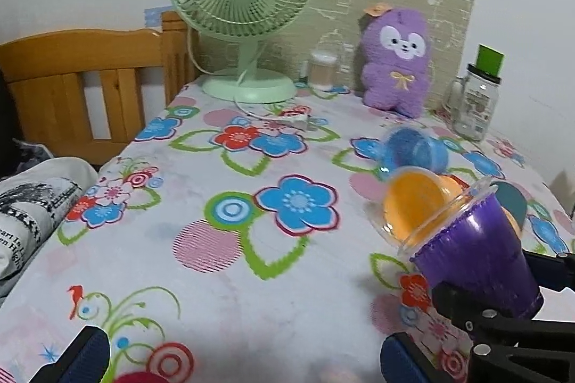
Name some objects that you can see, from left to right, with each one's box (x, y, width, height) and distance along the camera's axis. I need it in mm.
purple plush toy: [362, 8, 68, 110], 471 mm
blue cup: [376, 127, 72, 53], 338 mm
orange cup: [377, 167, 76, 75], 268 mm
clear bottle: [450, 45, 53, 97], 447 mm

